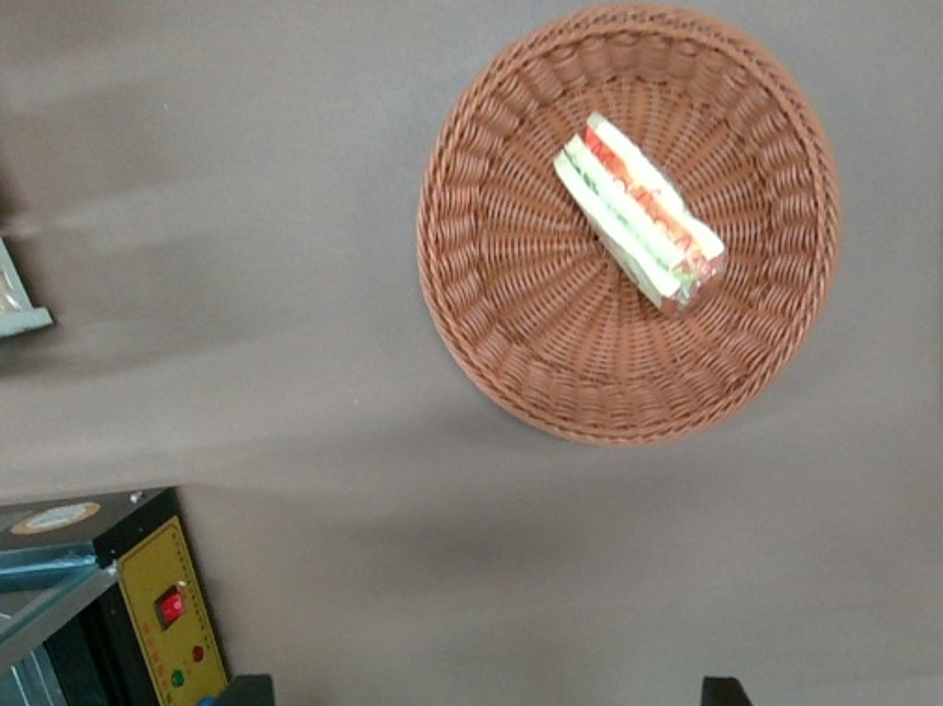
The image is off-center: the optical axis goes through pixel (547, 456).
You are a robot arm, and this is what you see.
- Output the position of the sandwich minus the position of the fingertips, along camera axes x right, y down, z forward, in cm.
= 6.9, -21.0, 29.5
